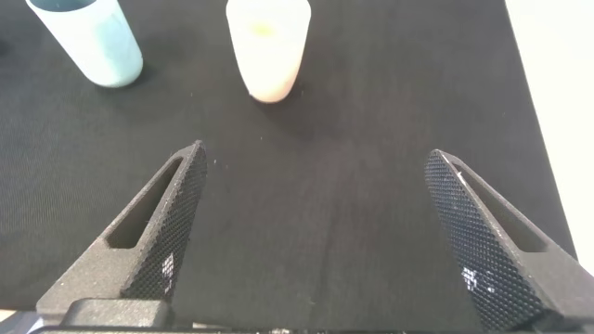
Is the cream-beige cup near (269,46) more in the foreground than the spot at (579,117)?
Yep
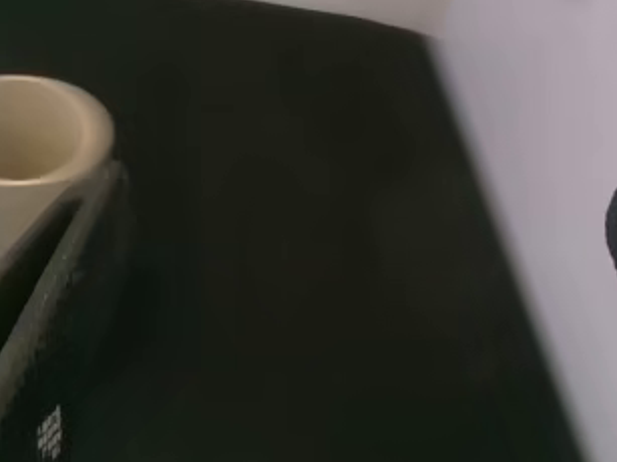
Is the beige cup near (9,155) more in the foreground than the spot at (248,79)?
Yep
